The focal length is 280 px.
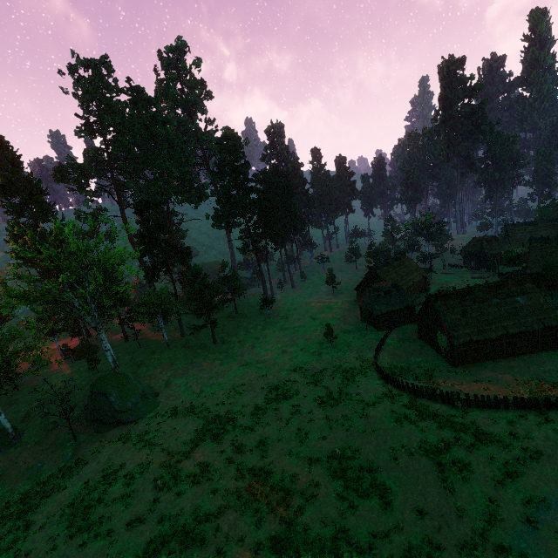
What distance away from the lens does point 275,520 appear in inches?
728

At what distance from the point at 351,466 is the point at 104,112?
70389 millimetres

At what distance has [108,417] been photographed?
32.5m

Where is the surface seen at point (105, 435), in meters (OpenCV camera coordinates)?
(-19.45, 17.50, 31.20)

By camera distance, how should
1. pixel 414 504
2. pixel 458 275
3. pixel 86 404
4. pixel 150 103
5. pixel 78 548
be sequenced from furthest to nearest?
1. pixel 458 275
2. pixel 150 103
3. pixel 86 404
4. pixel 78 548
5. pixel 414 504

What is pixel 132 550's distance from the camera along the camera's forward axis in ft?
59.9

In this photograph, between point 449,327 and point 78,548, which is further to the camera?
point 449,327

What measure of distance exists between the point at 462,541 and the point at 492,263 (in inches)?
2285

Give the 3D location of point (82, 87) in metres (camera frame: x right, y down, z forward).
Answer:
(-37.74, -36.74, 53.56)

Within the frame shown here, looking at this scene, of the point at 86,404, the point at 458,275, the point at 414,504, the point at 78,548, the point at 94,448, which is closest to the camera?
the point at 414,504

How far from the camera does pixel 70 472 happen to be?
26172 mm

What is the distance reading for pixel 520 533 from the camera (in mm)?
14672

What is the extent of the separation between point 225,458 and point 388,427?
46.6 feet

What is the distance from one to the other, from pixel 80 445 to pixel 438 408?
3651 centimetres

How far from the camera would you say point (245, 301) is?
64.2 metres

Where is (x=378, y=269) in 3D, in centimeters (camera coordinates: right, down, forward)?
(1866, -171, 5216)

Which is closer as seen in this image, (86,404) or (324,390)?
(324,390)

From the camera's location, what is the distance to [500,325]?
32.0 m

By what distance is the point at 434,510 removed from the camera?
1695cm

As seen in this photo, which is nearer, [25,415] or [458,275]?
[25,415]

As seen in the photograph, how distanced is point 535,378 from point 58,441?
2022 inches

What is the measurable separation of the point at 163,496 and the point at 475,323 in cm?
3581

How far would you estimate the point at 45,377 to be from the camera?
44.3m
